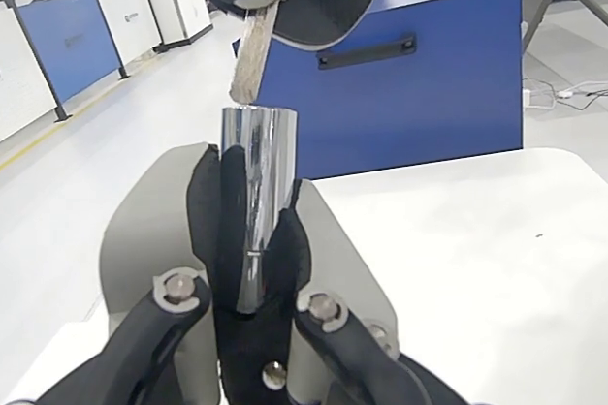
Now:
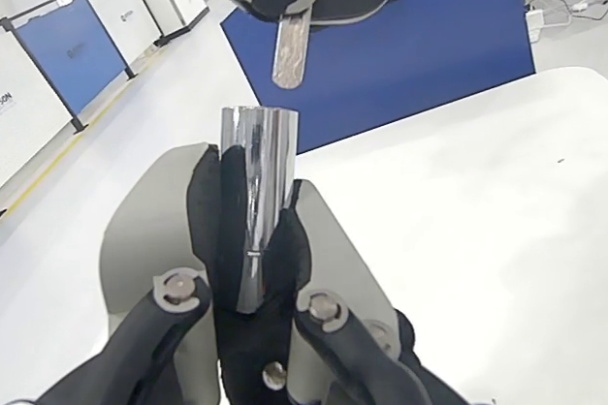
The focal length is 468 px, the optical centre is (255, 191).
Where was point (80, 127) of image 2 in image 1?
[63, 116]
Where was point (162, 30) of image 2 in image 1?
[163, 38]
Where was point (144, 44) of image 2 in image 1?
[142, 47]
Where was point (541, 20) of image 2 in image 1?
[528, 100]
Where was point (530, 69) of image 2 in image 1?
[519, 144]
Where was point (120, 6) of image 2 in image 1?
[126, 6]
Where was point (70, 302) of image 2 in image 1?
[19, 291]
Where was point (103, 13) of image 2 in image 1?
[108, 9]
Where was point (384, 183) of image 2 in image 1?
[368, 227]
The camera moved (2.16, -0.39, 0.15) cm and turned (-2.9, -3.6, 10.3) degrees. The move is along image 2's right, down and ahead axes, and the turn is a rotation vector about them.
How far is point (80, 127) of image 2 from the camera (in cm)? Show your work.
Same point in image 1: (63, 116)
Lens distortion: small
Without the rotation = (63, 116) rotated by (2.9, 3.6, -10.3) degrees = (83, 126)
Shift in x = 83 - 80 = 3 px, too small to triangulate
Depth ≈ 444.1 cm
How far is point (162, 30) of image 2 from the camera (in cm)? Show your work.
Same point in image 1: (163, 38)
Lens distortion: small
Without the rotation = (163, 38) rotated by (2.9, 3.6, -10.3) degrees = (164, 30)
Shift in x = 164 - 162 = 2 px, too small to triangulate
Depth ≈ 638.6 cm
